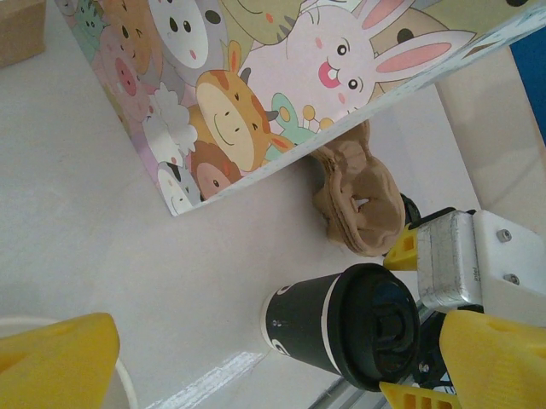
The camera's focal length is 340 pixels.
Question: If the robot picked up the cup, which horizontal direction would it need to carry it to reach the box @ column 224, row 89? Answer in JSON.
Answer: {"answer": "left"}

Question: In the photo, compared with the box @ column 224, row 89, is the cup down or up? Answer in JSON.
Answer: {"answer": "down"}

